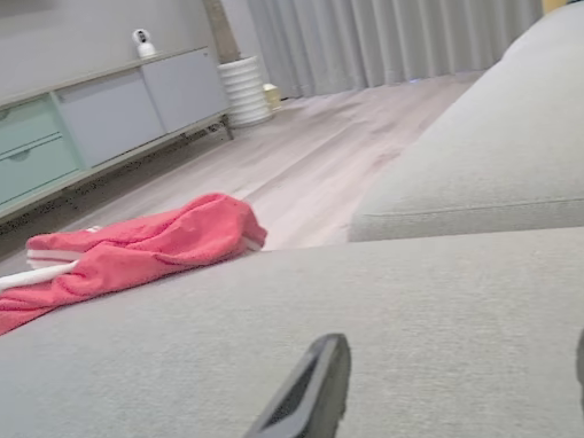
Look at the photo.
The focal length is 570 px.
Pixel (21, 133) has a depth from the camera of 2.5 m.
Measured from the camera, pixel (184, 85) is 3.2 m away.
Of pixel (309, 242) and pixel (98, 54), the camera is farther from pixel (98, 54).
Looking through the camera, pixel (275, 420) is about 0.1 m away.
